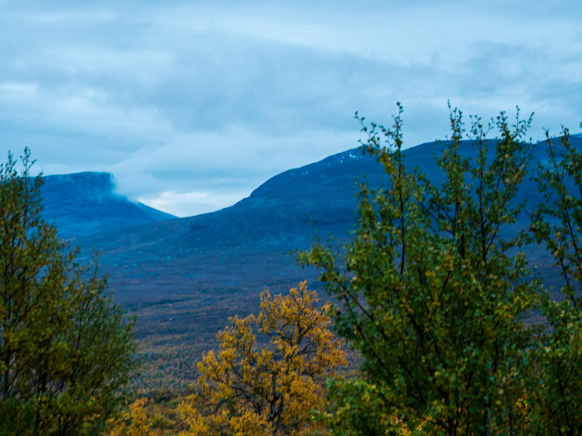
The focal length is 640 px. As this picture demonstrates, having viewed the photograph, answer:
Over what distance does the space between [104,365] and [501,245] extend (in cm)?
985

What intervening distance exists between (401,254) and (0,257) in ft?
32.0

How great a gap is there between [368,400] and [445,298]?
87.9 inches

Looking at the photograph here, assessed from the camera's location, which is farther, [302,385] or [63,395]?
[302,385]

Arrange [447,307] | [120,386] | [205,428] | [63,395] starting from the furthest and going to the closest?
1. [205,428]
2. [120,386]
3. [63,395]
4. [447,307]

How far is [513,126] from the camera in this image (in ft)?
49.5

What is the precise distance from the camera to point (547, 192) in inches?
616

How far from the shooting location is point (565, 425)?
9663 millimetres

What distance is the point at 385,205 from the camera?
12.9m

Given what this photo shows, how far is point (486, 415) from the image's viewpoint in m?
10.2

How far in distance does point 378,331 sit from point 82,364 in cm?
792

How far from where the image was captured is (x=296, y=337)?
82.0ft

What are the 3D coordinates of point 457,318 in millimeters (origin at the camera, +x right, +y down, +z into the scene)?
(2887, 1794, 11731)

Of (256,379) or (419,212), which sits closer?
(419,212)

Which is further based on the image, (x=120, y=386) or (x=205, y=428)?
(x=205, y=428)

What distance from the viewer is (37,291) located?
1518 cm

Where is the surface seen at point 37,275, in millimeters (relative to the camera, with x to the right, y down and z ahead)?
(-6686, 1513, 15955)

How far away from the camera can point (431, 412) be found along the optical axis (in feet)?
32.4

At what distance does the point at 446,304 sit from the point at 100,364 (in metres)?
8.96

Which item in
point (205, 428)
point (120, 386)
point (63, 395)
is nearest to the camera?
point (63, 395)

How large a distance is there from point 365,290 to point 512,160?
15.5ft

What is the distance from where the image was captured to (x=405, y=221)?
510 inches

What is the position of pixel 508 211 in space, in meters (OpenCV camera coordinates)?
(4.44, -0.11, 14.11)
